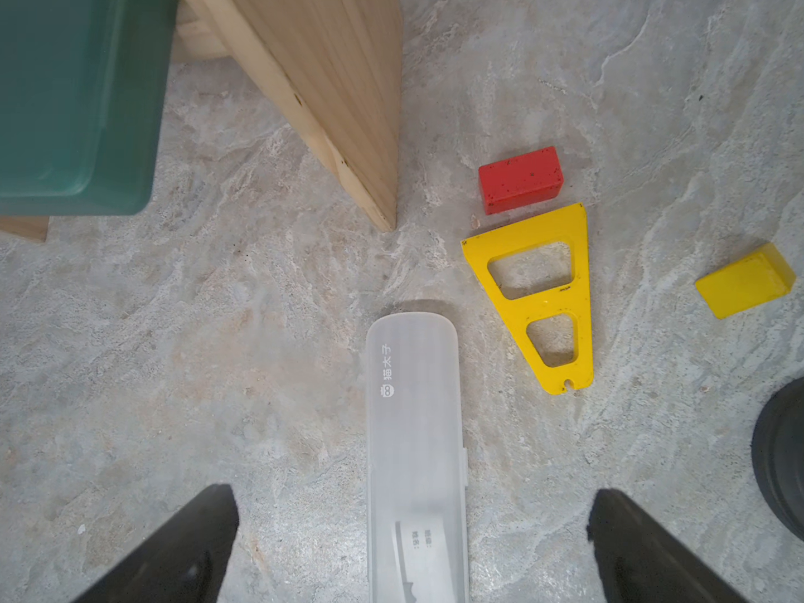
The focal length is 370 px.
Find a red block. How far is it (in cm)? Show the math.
Location: (525, 180)
Endpoints: (482, 191), (561, 169)
Size in the image = √((561 − 482)² + (191 − 169)²) = 82 px
Actual size ≈ 6.0 cm
Depth = focal length × actual size / size in the image = 370 × 6.0 / 82 = 27.1 cm
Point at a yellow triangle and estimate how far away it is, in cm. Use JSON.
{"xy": [562, 224], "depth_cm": 29.0}
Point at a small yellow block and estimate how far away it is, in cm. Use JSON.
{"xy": [756, 280], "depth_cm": 25.1}
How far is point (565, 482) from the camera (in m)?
0.276
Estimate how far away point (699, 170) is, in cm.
28.9
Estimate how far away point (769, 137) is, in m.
0.282
